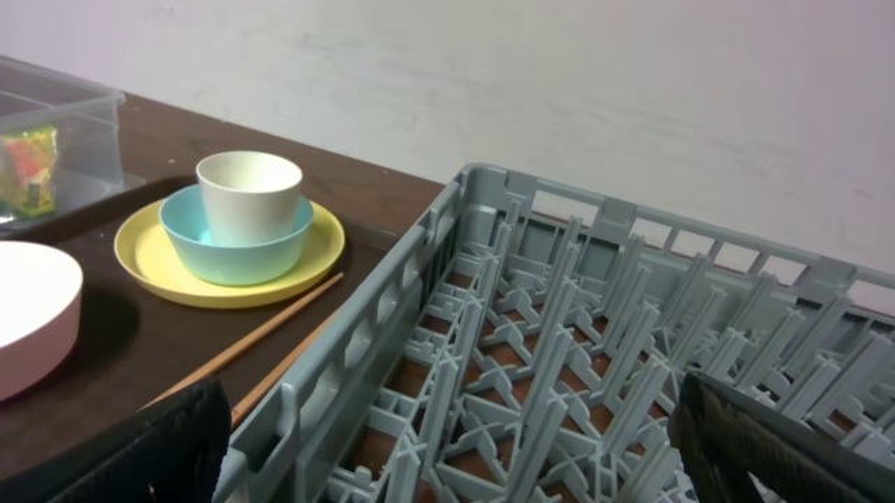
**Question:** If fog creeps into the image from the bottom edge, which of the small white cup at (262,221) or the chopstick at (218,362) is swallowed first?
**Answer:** The chopstick

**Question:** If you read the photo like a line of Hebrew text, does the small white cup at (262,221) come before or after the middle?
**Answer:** After

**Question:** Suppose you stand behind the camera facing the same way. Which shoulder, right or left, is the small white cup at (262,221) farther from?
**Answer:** Right

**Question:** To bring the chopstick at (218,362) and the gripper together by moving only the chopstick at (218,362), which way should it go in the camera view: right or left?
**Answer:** Right

